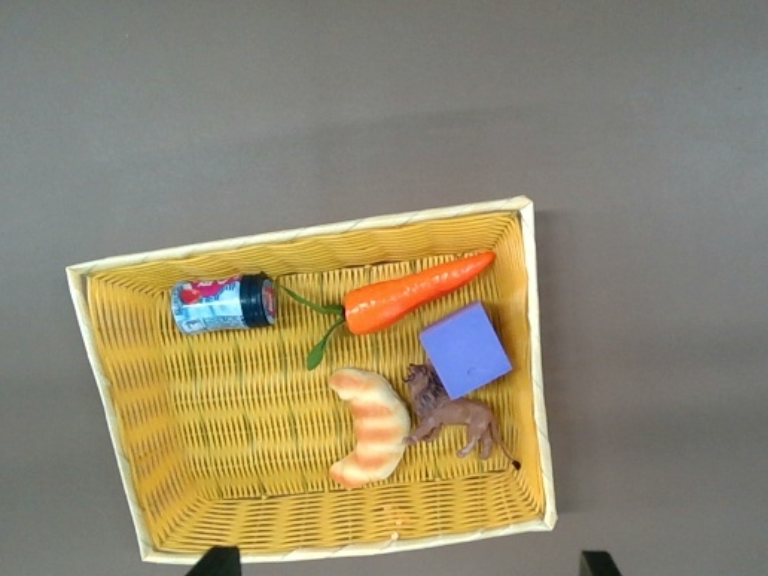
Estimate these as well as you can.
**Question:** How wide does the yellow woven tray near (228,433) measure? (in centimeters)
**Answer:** About 38.2 cm.

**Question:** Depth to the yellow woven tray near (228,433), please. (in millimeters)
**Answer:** About 566 mm from the camera.

